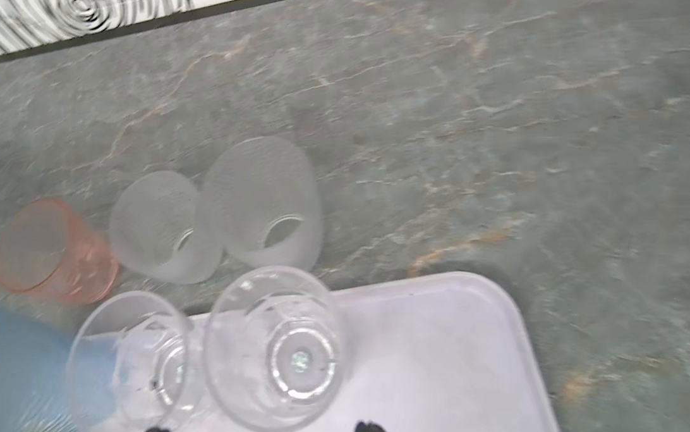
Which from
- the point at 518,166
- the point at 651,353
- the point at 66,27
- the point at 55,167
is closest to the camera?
the point at 651,353

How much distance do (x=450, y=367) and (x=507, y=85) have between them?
22.2 cm

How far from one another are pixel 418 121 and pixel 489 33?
10.2 centimetres

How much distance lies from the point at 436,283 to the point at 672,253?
14.6 centimetres

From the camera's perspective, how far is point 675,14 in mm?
390

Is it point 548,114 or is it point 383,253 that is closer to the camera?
point 383,253

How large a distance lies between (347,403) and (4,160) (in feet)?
1.50

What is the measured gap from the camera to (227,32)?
0.45m

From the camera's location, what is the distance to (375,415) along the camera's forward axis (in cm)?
29.8

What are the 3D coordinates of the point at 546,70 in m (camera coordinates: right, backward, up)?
(0.159, -0.386, 0.113)

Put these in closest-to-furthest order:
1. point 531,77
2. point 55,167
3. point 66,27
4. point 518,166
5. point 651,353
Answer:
point 651,353 < point 518,166 < point 531,77 < point 55,167 < point 66,27

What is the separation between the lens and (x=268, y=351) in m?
0.32

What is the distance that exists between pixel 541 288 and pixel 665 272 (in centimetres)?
7.2

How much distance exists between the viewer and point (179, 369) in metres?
0.32

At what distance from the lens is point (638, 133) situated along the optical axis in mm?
356

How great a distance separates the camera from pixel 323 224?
1.170 feet

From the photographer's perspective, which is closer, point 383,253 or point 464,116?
point 383,253

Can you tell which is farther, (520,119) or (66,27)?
(66,27)

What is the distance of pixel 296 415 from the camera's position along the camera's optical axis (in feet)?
0.99

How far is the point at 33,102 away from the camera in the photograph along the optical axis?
45.9 centimetres

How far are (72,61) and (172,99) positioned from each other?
0.571 feet

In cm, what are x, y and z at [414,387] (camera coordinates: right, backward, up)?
(4.3, -30.2, -10.7)

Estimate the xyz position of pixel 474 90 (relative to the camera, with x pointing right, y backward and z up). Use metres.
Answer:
(0.105, -0.387, 0.100)
